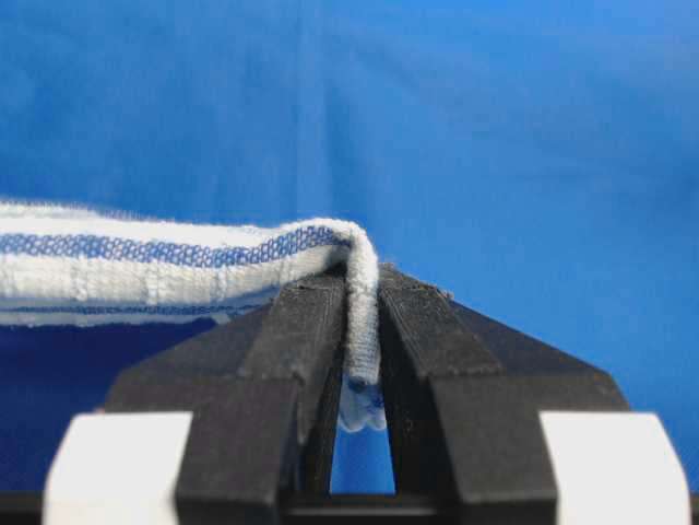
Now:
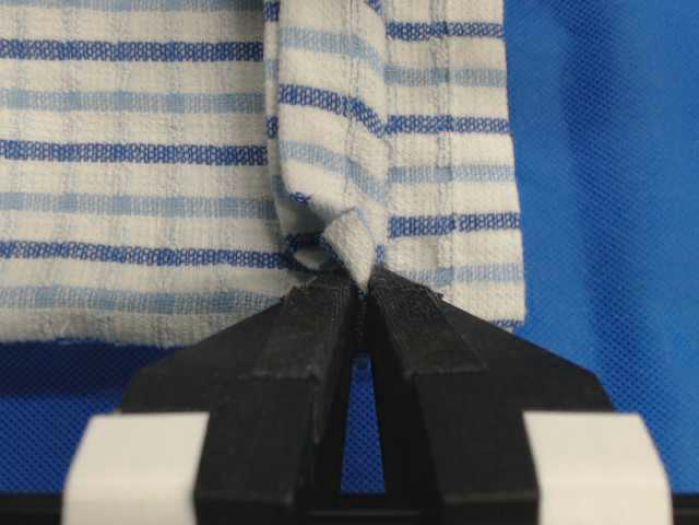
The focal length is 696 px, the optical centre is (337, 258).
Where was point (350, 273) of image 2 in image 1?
moved
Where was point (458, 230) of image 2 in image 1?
out of view
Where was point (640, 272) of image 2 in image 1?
out of view
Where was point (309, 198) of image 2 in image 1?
out of view
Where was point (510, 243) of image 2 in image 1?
out of view
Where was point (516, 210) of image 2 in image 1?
out of view
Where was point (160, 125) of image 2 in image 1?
out of view
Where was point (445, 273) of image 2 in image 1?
out of view
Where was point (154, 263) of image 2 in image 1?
out of view
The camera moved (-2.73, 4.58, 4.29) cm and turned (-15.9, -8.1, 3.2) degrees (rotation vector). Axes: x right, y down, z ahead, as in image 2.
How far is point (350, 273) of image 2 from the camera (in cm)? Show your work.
Same point in image 1: it moved, so can't triangulate
Estimated depth ≈ 14.7 cm
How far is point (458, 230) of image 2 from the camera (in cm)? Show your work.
Same point in image 1: out of view, so can't triangulate
Estimated depth ≈ 17.5 cm
